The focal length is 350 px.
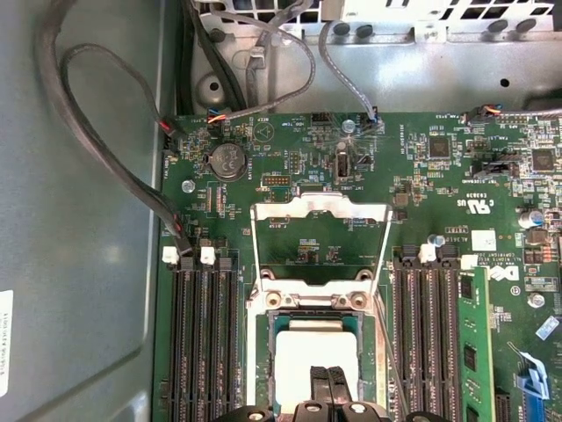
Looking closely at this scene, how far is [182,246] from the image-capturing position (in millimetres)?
180

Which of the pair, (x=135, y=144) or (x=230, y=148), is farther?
(x=230, y=148)

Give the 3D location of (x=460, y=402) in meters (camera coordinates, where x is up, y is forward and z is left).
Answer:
(-0.098, 0.180, -0.094)

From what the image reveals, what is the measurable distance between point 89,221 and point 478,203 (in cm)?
19.7

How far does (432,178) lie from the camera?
7.86 inches

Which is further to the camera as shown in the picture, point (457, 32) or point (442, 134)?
point (457, 32)

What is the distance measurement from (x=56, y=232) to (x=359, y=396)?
16.2cm

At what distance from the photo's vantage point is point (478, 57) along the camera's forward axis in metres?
0.221

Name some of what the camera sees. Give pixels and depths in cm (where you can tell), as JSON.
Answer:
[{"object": "cpu cover", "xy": [320, 208]}, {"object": "coin battery", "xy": [229, 160], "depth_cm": 20.1}]

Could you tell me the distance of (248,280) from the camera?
198 millimetres

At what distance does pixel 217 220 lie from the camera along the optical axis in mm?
203

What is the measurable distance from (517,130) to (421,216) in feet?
0.249

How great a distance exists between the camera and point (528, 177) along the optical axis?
19.7cm

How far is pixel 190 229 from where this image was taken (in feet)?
0.669

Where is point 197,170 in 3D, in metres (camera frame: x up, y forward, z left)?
(0.026, 0.207, 0.050)

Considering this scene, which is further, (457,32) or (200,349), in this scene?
(457,32)

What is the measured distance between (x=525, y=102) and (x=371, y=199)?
0.120 m

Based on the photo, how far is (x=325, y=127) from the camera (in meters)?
0.207
